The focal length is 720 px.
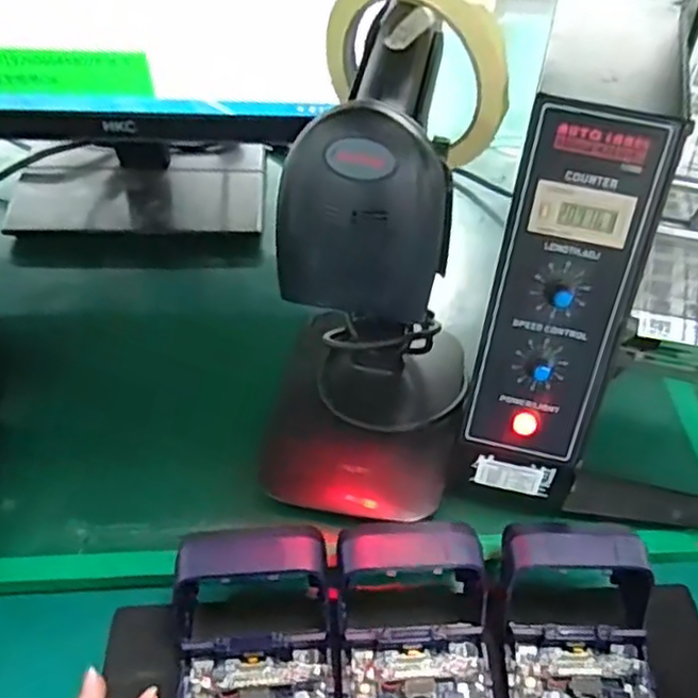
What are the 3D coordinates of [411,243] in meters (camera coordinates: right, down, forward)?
(0.027, -0.040, 0.303)

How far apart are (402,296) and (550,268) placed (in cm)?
10.6

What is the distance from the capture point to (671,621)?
1.351 feet

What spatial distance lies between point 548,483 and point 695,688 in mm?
147

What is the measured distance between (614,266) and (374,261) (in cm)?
13.9

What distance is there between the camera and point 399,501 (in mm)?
441

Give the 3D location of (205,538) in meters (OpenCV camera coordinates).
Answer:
(-0.077, 0.105, 0.385)

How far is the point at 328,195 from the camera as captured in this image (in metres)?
0.297

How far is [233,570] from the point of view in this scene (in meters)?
0.374

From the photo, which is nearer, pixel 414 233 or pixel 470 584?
pixel 414 233

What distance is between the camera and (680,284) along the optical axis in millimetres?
390

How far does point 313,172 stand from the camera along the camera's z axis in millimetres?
297

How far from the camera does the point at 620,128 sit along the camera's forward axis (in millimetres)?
354

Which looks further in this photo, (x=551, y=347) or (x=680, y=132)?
(x=551, y=347)

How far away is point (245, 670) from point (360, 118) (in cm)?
27.2

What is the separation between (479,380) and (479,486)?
0.077m

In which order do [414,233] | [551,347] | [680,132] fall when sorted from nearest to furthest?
[414,233] → [680,132] → [551,347]

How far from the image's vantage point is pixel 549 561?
0.374 meters

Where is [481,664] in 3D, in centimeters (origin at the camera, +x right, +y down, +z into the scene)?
(7.3, 17.3, 36.6)

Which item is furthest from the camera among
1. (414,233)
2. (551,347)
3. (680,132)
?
(551,347)

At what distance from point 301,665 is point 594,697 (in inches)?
6.23

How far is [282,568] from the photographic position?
374mm
